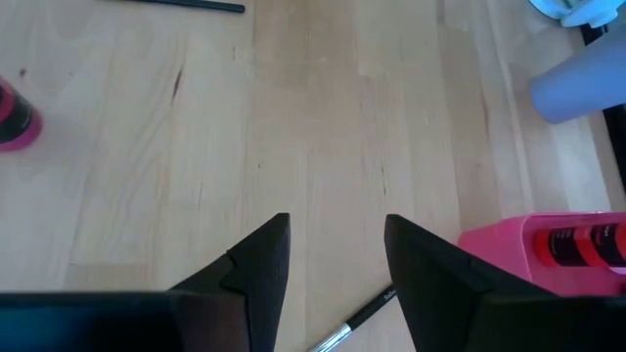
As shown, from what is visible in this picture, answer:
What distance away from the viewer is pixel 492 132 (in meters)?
0.32

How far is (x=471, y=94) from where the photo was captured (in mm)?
321

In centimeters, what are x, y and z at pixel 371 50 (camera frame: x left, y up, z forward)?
(-5.5, 11.4, 29.2)

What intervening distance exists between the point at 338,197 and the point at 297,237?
4.5cm

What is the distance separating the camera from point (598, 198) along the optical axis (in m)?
0.34

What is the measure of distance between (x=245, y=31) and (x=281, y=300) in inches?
8.92

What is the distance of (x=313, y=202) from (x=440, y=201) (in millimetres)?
116

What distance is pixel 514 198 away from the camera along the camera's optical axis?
303 millimetres

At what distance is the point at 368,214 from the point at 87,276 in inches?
7.35

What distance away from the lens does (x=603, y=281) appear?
312 mm

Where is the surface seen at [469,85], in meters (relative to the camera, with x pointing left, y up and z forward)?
(-0.161, 0.090, 0.322)

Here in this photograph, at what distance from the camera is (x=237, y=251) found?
0.249 ft

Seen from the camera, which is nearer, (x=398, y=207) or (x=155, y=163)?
(x=155, y=163)

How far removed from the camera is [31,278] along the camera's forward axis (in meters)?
0.17

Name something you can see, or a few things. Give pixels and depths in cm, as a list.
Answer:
- brush [354,320]: 21.9 cm

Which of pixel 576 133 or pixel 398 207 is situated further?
pixel 576 133

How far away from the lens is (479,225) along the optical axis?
281 millimetres

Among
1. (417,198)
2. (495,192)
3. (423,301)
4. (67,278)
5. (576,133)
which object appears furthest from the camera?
(576,133)
